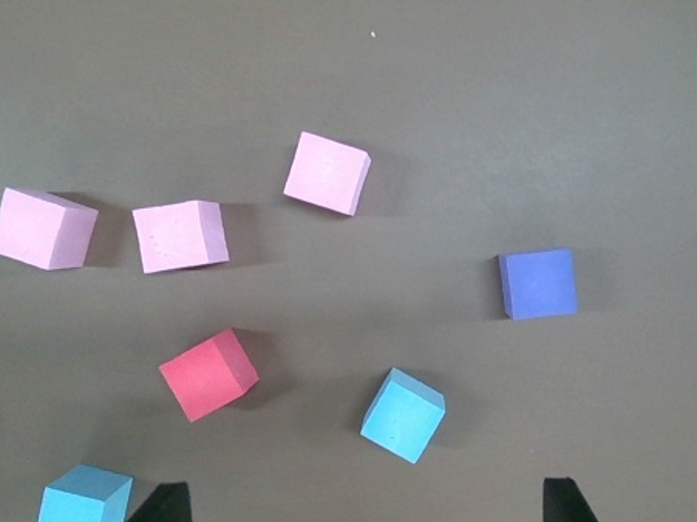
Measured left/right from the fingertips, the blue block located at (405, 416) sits 1.3 cm to the right.
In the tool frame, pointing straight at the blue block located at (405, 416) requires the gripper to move down.
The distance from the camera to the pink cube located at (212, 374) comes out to 56.0 cm.
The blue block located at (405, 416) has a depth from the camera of 55.9 cm.
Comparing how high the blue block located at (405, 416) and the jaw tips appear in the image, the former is higher.
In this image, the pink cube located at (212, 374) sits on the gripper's left.
